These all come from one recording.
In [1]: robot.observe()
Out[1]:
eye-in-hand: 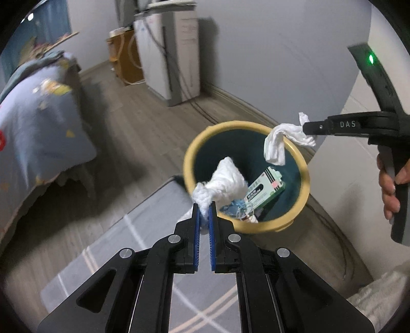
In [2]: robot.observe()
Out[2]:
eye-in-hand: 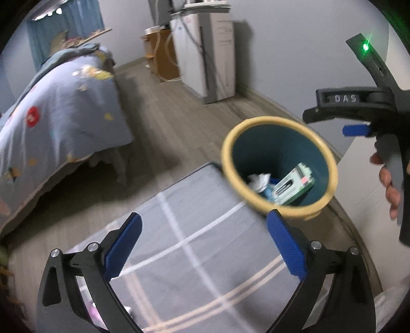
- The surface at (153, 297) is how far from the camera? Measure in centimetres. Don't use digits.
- Nineteen centimetres.
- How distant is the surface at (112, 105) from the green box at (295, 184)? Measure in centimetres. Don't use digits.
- Fifty-nine centimetres.
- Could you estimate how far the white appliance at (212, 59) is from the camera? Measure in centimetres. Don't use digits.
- Seventy centimetres.
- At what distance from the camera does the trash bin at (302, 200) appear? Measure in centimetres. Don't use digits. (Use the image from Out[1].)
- Twenty-five centimetres.
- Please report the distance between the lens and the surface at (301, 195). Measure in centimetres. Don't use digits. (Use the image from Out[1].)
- Twenty-six centimetres.
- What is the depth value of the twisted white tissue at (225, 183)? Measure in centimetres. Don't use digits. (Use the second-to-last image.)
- Fifteen centimetres.
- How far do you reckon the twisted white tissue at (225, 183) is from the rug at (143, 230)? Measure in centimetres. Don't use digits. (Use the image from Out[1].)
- Twenty centimetres.
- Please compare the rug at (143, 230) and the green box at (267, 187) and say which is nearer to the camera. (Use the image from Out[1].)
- The rug.
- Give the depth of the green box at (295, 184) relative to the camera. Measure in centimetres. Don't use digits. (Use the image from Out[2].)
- Thirty-seven centimetres.
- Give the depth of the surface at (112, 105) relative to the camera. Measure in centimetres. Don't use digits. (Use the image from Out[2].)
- Forty-two centimetres.
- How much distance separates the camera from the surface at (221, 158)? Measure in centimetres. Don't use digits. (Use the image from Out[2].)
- Sixty-five centimetres.
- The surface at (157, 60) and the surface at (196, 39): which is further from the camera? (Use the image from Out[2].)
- The surface at (157, 60).
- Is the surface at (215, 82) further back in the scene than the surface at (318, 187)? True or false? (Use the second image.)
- True.
